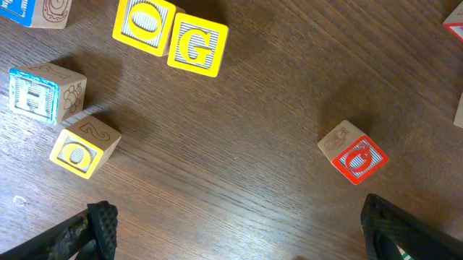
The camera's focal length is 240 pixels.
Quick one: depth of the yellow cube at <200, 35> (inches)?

5.4

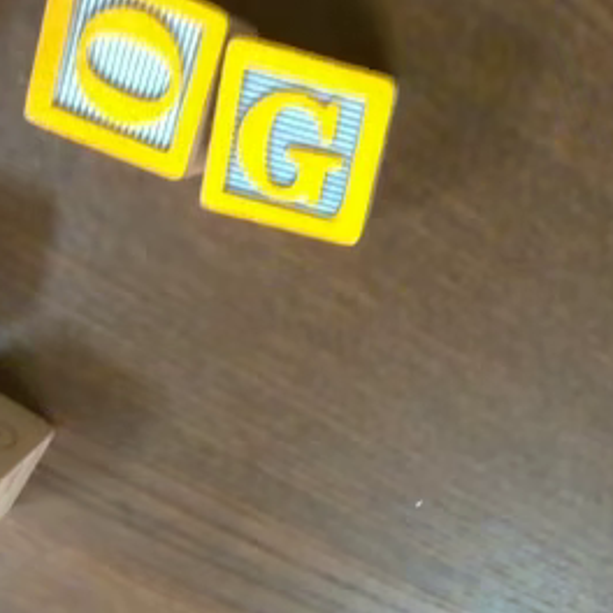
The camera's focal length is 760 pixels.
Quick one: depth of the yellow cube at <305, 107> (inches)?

5.4

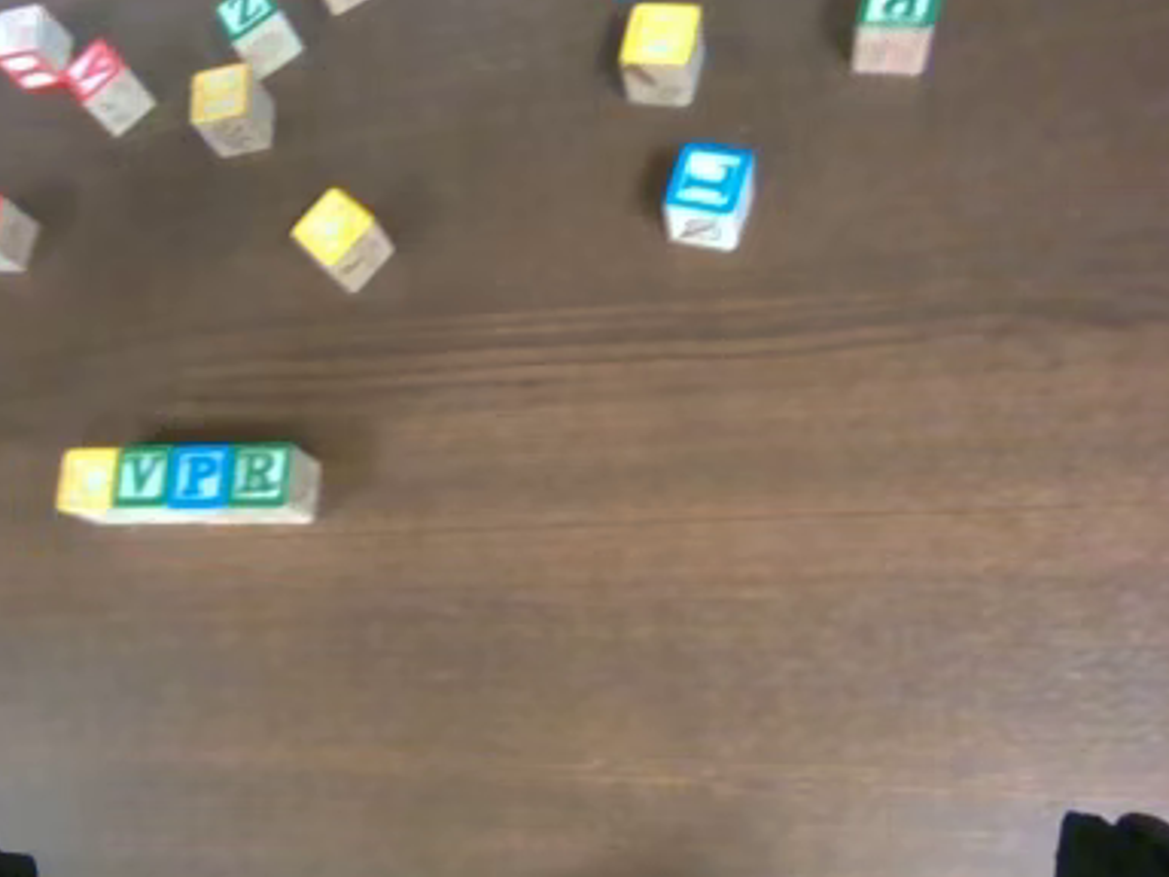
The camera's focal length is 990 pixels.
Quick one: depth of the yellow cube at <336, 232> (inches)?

18.4

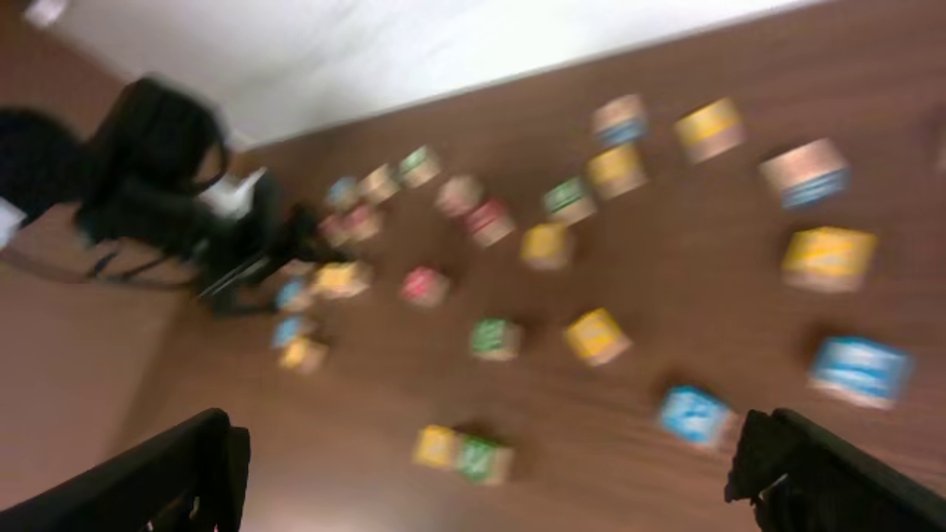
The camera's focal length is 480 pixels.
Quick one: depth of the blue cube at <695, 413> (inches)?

12.9

